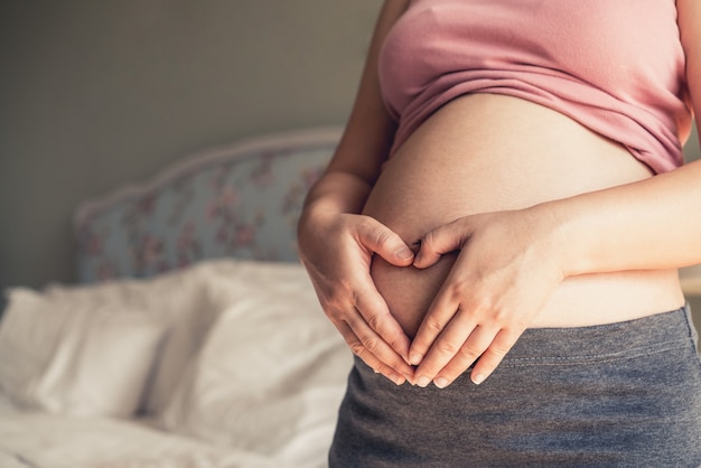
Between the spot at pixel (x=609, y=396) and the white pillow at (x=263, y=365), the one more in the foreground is the spot at pixel (x=609, y=396).
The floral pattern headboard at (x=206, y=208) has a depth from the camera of 3.1 m.
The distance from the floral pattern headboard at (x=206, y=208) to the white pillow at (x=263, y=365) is 0.9 m.
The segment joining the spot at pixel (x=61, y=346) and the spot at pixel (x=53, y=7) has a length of 1.5 m.
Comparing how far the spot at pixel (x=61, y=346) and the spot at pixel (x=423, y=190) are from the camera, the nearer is the spot at pixel (x=423, y=190).
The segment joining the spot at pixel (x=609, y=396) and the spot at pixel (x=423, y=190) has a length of 0.3 m.
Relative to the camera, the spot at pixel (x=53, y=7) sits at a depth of 3.9 m.
